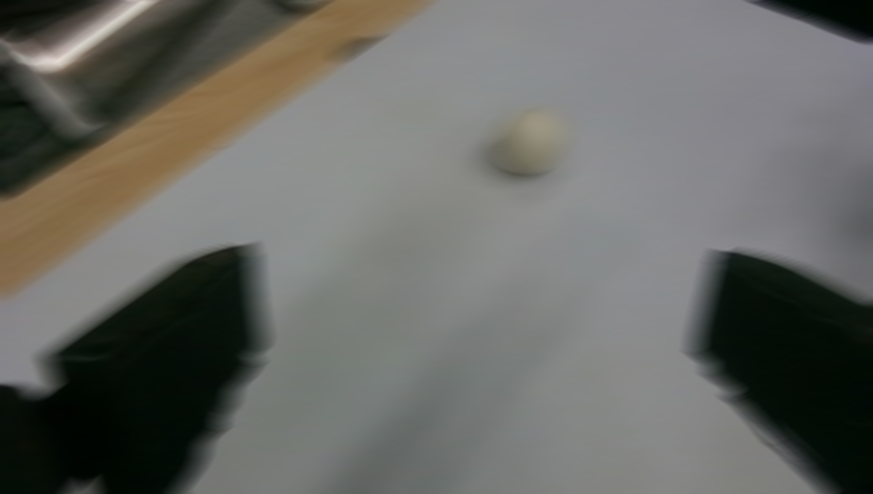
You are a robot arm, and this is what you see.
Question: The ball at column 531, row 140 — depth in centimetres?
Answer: 26.8 centimeters

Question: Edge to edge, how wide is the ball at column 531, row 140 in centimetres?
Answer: 4.0 centimeters

